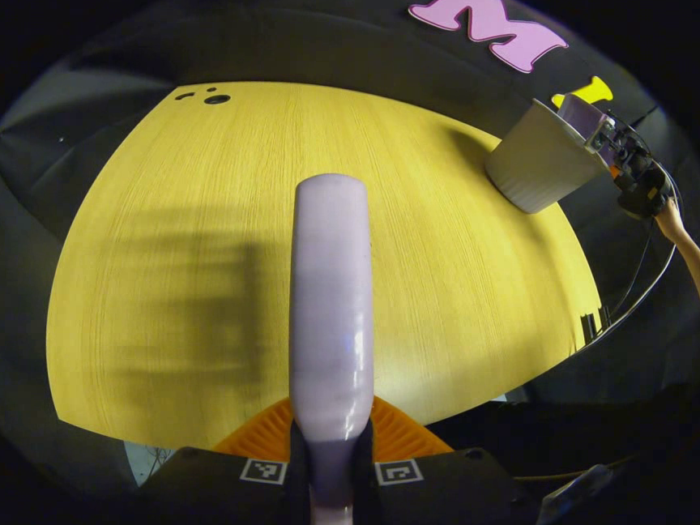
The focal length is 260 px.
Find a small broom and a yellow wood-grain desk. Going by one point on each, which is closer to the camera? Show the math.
Small broom: at (330, 299), depth ≈ 11.2 cm
Yellow wood-grain desk: at (191, 226), depth ≈ 25.7 cm
Compare the depths: 11.2 < 25.7
Closer to the camera: small broom
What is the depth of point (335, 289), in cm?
11.3
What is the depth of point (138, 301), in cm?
21.5
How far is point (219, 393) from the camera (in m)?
0.21
